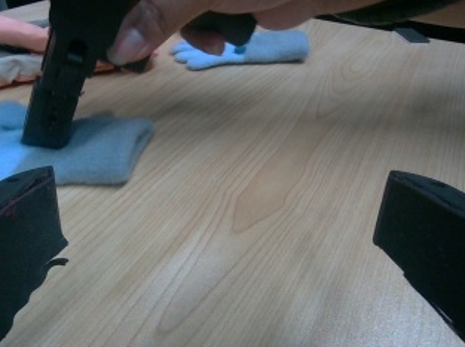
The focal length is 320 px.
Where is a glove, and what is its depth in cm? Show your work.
Pixel: (274, 46)
Edges: (174, 55), (308, 44)
Apparent size = sqrt((308 - 174)**2 + (55 - 44)**2) = 134 px
Actual size ~ 13.0 cm
Depth = focal length * actual size / apparent size = 320 * 13.0 / 134 = 31.0 cm
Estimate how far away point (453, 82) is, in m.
0.282
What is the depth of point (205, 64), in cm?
30.2
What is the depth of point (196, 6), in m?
0.158
